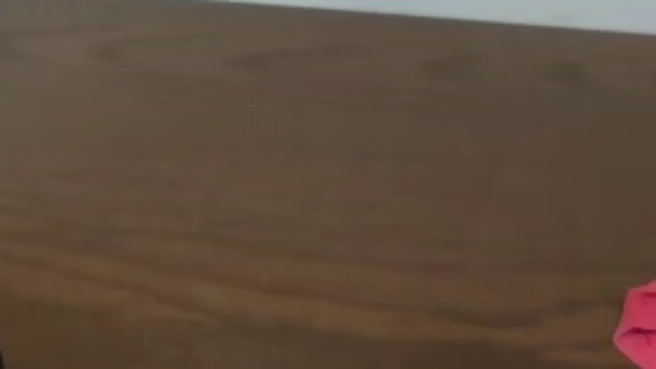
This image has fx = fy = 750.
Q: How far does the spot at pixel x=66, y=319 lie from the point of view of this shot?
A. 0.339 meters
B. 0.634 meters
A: A
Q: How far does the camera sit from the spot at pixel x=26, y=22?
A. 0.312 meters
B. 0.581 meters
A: B
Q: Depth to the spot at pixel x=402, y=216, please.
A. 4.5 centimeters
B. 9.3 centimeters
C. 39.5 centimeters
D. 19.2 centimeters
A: C
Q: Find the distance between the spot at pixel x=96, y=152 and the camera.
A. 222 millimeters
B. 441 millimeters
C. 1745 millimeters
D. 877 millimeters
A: B
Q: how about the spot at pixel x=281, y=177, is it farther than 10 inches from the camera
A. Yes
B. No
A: A
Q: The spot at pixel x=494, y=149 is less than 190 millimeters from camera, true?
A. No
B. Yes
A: A
